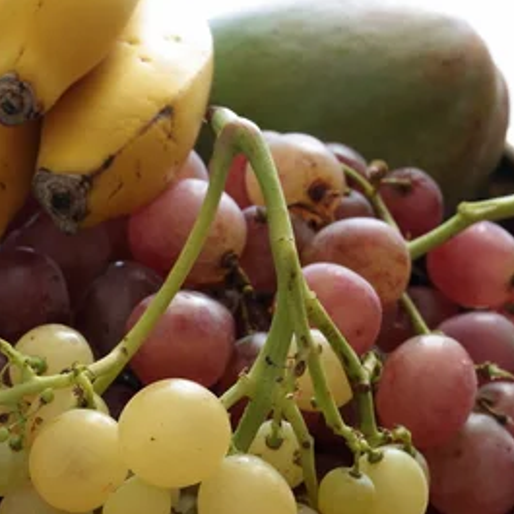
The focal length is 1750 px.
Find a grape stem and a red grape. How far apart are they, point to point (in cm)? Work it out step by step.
Grape stem: pixel (286, 299), depth ≈ 31.7 cm
Red grape: pixel (179, 225), depth ≈ 38.5 cm
Gap across the image ≈ 2.2 cm
Depth gap = 38.5 − 31.7 = 6.8 cm
Straight-line distance = √(gap across the image² + depth gap²) = √(2.2² + 6.8²) = 7.1 cm
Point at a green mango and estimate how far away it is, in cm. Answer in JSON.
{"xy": [371, 84], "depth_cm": 46.6}
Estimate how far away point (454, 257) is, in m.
0.413
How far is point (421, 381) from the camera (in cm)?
36.2
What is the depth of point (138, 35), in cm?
39.1
